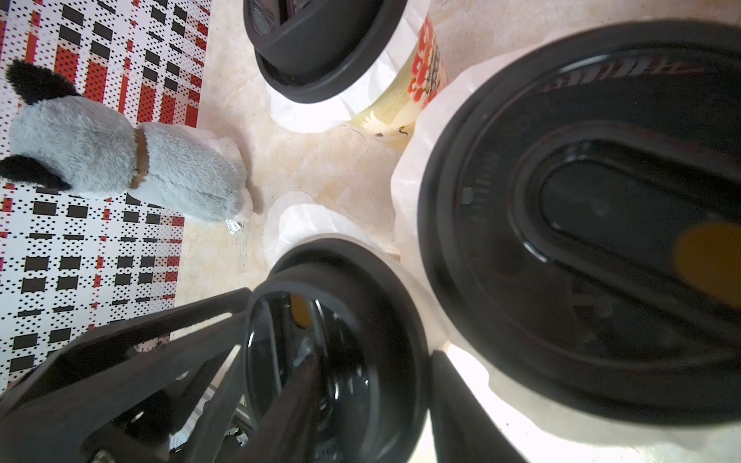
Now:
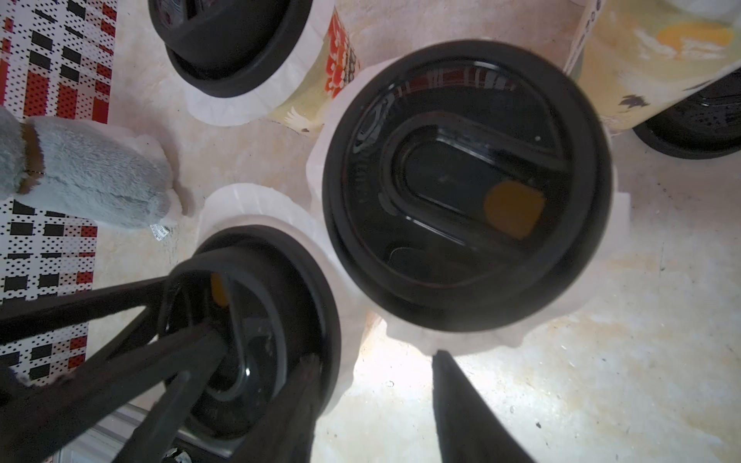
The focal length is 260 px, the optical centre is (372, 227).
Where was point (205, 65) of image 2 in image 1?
[293, 70]
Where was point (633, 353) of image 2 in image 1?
out of view
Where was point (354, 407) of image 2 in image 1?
hidden
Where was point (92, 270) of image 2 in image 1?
[179, 255]
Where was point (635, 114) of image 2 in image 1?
out of view
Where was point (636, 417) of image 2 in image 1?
out of view
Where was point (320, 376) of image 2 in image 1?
[404, 426]
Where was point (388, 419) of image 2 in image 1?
hidden
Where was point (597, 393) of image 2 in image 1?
out of view
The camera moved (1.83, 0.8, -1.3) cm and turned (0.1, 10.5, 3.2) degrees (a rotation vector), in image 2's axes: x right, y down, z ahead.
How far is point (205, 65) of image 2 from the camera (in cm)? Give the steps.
Same point in image 1: (293, 70)
Lens distortion: small, but non-square pixels can throw off triangulation
Depth ≈ 12.2 cm
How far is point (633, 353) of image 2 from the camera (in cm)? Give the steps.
Same point in image 1: out of view, so can't triangulate
Depth ≈ 20.6 cm
